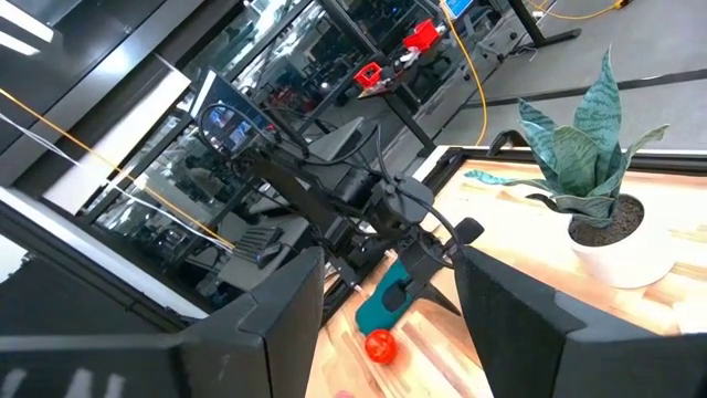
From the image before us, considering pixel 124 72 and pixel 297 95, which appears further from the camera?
pixel 297 95

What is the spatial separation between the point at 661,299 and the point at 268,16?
3.967 meters

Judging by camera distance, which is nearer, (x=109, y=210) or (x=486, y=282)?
(x=486, y=282)

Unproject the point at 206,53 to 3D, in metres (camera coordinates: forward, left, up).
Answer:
(3.432, 1.492, 1.404)

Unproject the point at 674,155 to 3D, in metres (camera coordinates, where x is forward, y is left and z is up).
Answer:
(0.478, -0.424, 0.059)

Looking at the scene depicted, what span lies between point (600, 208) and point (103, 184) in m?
3.810

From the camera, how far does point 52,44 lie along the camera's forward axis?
7.046ft

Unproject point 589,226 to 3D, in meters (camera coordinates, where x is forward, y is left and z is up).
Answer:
(0.416, -0.268, -0.032)

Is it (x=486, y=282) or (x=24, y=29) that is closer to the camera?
(x=486, y=282)

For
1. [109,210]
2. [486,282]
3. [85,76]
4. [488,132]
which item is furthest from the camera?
[109,210]

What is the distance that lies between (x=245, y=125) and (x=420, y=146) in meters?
2.363

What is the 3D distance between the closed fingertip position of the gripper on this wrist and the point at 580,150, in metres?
0.324

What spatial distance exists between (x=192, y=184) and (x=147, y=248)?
0.735m

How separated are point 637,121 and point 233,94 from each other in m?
1.886

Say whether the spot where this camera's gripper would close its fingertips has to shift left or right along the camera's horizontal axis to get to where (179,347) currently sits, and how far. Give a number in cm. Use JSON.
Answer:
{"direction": "left", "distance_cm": 2.9}

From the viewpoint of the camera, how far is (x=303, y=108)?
12.434 feet

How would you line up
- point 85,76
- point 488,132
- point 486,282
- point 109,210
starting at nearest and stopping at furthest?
point 486,282 → point 488,132 → point 85,76 → point 109,210

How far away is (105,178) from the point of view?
3.181m

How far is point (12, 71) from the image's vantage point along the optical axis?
9.123ft

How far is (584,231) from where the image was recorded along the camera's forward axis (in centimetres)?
41.7

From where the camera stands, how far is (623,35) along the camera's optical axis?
2328 millimetres

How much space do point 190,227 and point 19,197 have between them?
4.329 feet

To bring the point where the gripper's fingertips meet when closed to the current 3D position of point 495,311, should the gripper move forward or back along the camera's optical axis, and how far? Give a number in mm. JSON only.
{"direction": "back", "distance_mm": 30}

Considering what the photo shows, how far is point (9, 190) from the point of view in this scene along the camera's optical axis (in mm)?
2894

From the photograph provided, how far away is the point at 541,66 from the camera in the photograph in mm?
2832

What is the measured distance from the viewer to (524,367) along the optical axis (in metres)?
0.069

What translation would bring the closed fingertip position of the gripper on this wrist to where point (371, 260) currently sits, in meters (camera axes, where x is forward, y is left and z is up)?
(0.723, -0.016, -0.123)
